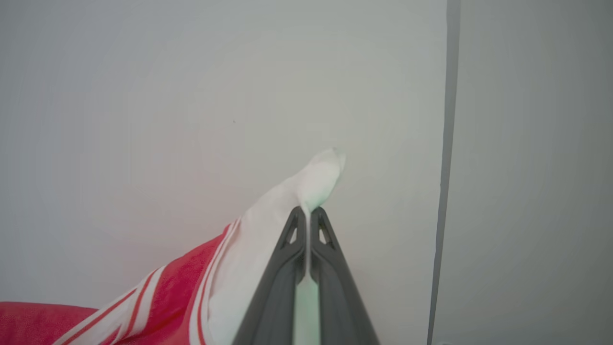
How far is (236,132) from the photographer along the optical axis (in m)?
0.287

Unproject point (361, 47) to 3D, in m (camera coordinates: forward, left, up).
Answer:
(0.280, -0.069, 0.148)

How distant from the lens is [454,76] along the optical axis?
0.959 ft

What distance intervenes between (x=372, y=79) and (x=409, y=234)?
195 millimetres

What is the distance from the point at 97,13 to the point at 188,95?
150 millimetres

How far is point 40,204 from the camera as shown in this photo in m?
0.281

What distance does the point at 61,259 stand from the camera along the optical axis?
0.291 metres

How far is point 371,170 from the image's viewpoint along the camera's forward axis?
0.281 m

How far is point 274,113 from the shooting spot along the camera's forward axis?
0.922 ft

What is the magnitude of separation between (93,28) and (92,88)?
73mm

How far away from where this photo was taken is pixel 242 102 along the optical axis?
0.280 m

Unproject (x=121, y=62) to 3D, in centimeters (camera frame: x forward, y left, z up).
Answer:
(27.5, 21.6, 13.0)

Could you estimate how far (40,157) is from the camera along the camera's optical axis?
27.8 cm

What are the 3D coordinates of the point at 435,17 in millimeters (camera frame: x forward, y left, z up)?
(281, -159, 187)

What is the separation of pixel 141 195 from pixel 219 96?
15.0 centimetres

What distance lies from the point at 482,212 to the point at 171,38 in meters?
0.446

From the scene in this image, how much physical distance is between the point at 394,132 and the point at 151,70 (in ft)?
0.969

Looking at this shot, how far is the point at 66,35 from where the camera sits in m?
0.273
